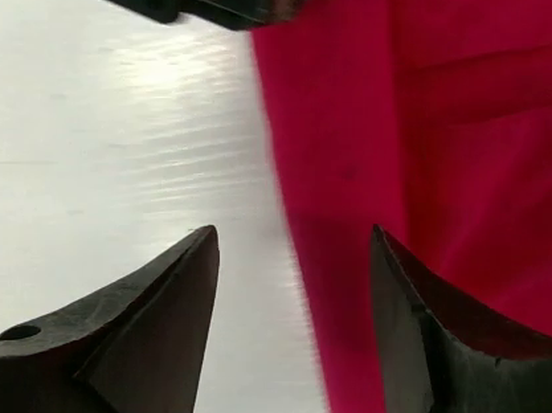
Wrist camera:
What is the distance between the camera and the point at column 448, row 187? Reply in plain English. The point at column 448, row 187 sits 18.4 centimetres from the camera.
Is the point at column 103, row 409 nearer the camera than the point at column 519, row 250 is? yes
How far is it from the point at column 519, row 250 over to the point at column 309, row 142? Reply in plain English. From the point at column 519, row 250 to the point at column 309, row 142 it is 8.5 centimetres.
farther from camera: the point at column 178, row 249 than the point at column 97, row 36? no
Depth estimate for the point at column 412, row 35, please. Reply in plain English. From the lens, the point at column 412, row 35 is about 17.5 centimetres away.
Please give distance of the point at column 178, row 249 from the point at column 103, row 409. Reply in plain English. The distance of the point at column 178, row 249 from the point at column 103, row 409 is about 5.7 centimetres.
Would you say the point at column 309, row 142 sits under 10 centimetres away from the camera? no
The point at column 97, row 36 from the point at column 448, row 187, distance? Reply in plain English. The vector from the point at column 97, row 36 to the point at column 448, row 187 has a length of 14.8 centimetres.
